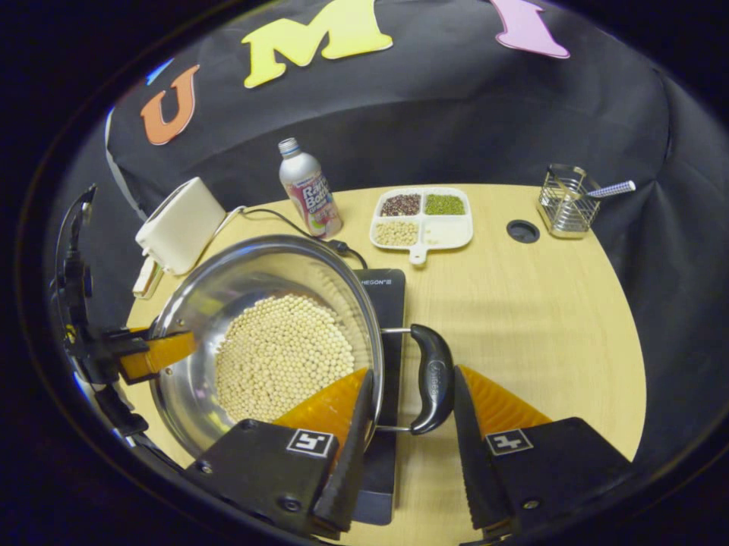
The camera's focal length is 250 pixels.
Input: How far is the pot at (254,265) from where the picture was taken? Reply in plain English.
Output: The pot at (254,265) sits about 23.4 centimeters away.
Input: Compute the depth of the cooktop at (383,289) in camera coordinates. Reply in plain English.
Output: Somewhere near 25.6 centimeters.
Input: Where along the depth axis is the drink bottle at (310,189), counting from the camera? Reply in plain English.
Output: I'd estimate 33.5 centimeters.
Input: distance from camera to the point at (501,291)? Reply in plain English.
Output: Maybe 26.3 centimeters.
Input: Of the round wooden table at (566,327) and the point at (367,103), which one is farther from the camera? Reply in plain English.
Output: Probably the point at (367,103).
